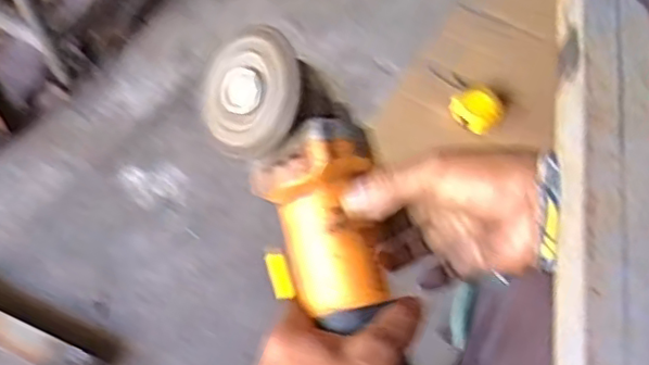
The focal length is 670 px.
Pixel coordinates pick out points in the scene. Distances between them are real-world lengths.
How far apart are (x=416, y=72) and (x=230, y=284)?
17.34 inches

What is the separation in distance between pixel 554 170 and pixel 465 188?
48mm

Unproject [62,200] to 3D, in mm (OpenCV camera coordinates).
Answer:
(-374, 26, 955)

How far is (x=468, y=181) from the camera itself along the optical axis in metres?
0.37

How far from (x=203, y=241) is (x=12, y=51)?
0.46 m

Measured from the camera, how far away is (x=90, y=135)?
3.314 ft

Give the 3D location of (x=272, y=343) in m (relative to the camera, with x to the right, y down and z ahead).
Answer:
(-0.030, 0.095, 0.396)

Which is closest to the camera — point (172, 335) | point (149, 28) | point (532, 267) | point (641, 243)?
point (641, 243)

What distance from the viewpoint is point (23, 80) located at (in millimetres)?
1035

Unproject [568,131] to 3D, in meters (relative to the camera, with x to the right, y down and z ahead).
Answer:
(0.129, -0.027, 0.353)

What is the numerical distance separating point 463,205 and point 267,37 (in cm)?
16.0

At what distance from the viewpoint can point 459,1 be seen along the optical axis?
1.15 meters

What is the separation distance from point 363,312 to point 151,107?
0.74m

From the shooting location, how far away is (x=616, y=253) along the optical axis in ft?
1.04

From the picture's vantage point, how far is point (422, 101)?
102.6cm

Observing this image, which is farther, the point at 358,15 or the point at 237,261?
the point at 358,15

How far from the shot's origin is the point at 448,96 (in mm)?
1025

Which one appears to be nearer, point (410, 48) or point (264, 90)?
point (264, 90)

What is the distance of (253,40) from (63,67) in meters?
0.70

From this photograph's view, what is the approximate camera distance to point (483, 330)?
395 millimetres

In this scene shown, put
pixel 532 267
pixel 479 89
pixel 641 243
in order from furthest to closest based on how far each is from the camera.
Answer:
pixel 479 89, pixel 532 267, pixel 641 243

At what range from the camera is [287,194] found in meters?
0.43

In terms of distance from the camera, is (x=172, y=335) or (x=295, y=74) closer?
(x=295, y=74)
